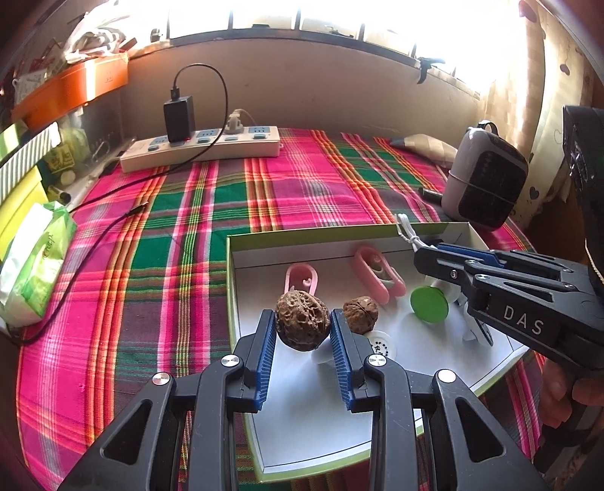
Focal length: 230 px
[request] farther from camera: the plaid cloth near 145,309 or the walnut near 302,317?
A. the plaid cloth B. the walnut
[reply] A
